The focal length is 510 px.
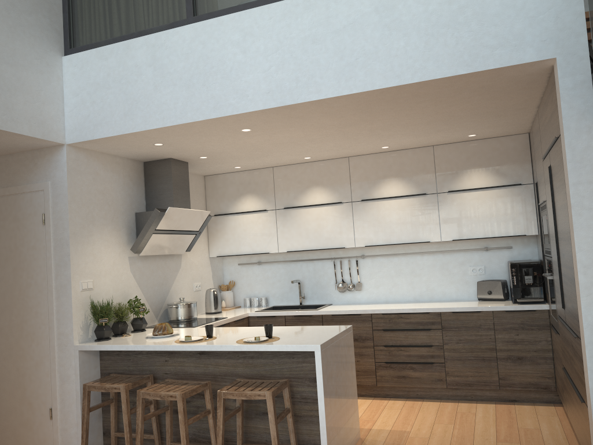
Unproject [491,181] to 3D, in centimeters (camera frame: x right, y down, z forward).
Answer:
(185, -39, 485)

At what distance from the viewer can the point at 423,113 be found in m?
3.81

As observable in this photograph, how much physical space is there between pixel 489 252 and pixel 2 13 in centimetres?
462

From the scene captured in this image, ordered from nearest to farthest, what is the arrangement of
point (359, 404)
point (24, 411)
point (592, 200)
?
1. point (592, 200)
2. point (24, 411)
3. point (359, 404)

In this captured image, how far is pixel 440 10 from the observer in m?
3.03

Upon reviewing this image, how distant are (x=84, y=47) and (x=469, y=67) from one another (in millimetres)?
2886

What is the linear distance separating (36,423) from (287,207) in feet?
9.95

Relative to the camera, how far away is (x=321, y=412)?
126 inches

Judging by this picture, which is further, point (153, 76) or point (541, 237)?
point (541, 237)

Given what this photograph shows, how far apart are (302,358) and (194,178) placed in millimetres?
2908

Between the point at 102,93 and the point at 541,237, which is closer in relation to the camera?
the point at 102,93

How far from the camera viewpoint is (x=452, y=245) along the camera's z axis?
5261mm

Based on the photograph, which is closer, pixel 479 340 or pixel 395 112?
pixel 395 112

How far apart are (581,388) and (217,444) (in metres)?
2.20

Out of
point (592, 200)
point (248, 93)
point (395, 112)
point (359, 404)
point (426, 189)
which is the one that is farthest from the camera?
point (426, 189)

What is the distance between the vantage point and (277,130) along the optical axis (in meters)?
4.03

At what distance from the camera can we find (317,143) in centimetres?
459

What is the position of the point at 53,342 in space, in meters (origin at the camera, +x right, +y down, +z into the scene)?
(-1.88, 0.93, 3.97)

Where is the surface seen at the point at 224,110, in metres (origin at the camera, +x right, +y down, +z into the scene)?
(-0.49, -0.76, 3.52)

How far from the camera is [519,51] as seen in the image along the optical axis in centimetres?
287

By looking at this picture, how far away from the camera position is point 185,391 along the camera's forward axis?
3274mm

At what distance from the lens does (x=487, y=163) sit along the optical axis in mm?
4866

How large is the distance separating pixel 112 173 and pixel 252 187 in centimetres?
168
